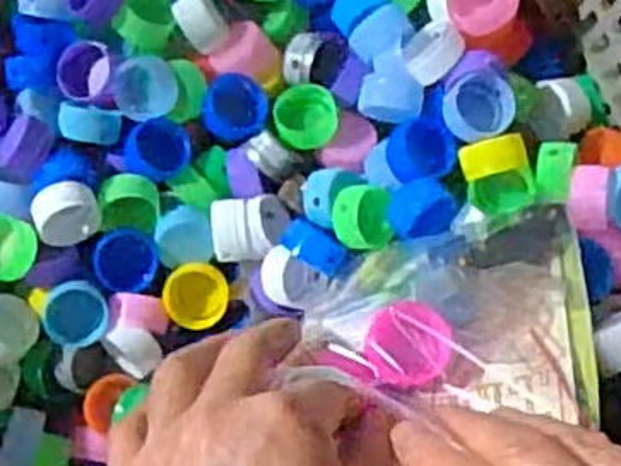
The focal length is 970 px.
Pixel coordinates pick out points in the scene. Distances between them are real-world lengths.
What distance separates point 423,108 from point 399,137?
2.2 cm

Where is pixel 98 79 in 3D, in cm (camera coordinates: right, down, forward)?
(-11.0, -7.9, 49.9)

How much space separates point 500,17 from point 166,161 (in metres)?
0.18

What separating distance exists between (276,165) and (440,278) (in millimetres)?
124

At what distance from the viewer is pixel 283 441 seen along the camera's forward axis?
0.30 m

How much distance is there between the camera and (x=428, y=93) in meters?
0.49

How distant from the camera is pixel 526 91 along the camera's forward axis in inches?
20.02

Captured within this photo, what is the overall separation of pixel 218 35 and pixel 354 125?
0.285 feet

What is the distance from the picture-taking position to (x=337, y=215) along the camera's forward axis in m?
0.48

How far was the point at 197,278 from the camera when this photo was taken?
1.621 feet

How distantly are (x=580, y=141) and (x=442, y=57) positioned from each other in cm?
8.5

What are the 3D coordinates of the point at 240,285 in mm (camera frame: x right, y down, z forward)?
(-37, 27, 511)

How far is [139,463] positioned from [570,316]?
187mm

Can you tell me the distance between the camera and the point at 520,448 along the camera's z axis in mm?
288

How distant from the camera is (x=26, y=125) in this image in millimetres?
495

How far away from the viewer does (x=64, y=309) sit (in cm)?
49.1

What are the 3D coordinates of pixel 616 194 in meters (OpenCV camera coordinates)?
(0.147, -0.019, 0.475)

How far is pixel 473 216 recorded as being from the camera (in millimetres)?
474
